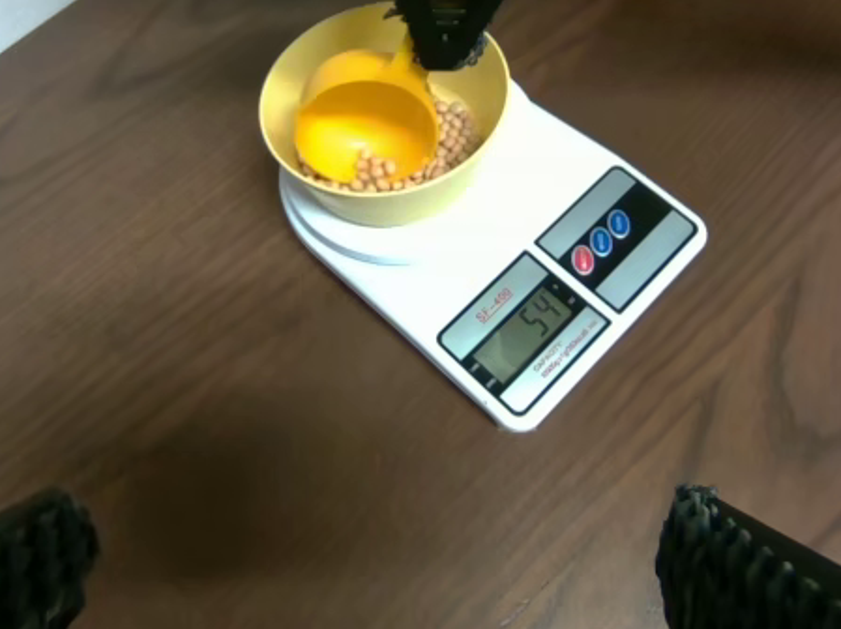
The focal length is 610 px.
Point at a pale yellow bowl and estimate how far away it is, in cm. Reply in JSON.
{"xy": [358, 27], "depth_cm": 31.4}
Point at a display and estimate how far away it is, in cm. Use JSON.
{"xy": [540, 317], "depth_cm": 29.7}
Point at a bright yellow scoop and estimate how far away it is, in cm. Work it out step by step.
Position in the image: (366, 109)
Edge pixels: (295, 137), (430, 98)
Size in the image = √((430 - 295)² + (137 - 98)²) = 141 px
Actual size ≈ 6.1 cm
Depth = focal length · actual size / size in the image = 610 · 6.1 / 141 = 26.4 cm
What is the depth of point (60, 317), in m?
0.349
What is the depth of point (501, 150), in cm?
33.3
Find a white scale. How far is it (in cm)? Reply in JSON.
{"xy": [512, 283], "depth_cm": 30.3}
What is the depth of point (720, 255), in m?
0.320
